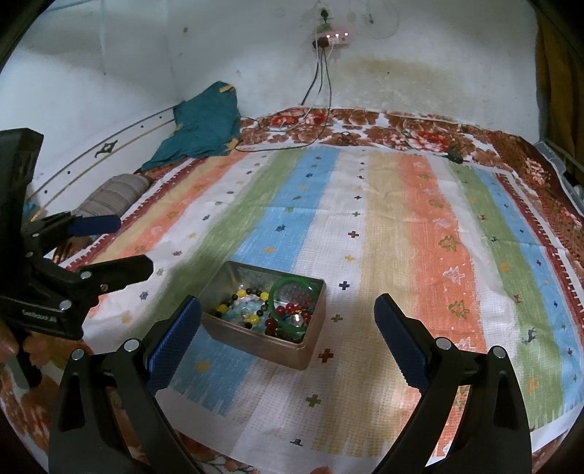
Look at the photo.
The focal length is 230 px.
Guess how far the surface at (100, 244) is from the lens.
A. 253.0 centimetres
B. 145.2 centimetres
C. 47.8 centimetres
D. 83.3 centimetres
C

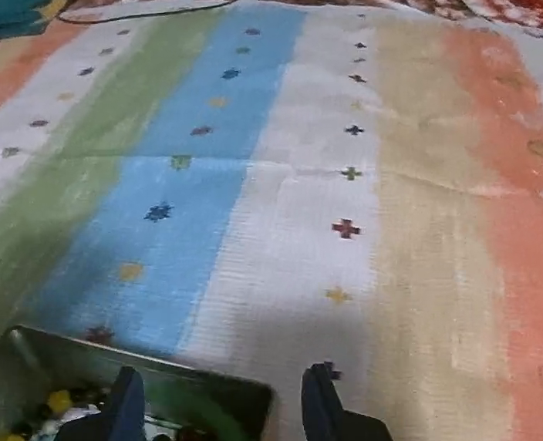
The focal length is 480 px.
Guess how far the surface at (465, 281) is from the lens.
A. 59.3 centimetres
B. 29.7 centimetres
B

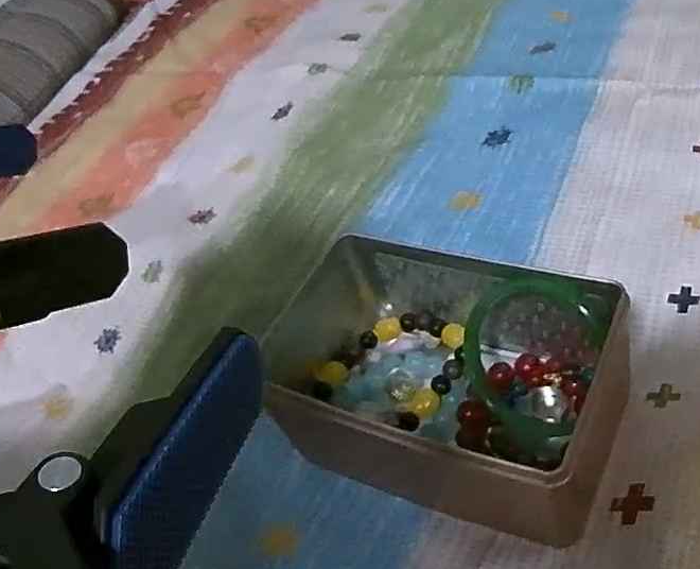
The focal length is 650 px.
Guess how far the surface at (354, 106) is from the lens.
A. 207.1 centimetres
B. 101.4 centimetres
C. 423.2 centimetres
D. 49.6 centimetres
D

